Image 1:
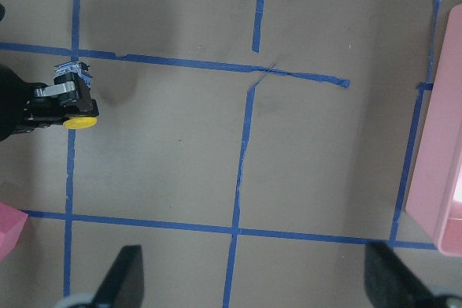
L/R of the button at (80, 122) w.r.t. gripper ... left
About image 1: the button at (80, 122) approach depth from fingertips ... 26.1 centimetres
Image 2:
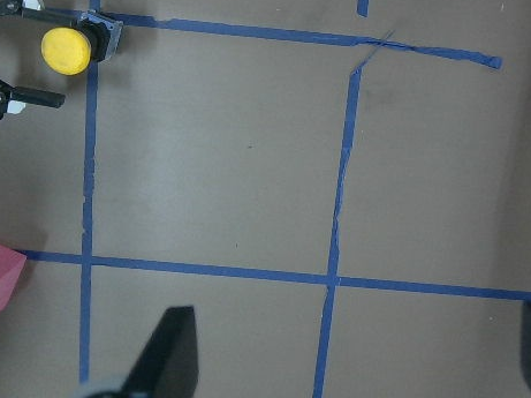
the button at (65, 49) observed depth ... 41.6 centimetres
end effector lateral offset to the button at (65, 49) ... left by 21.0 centimetres
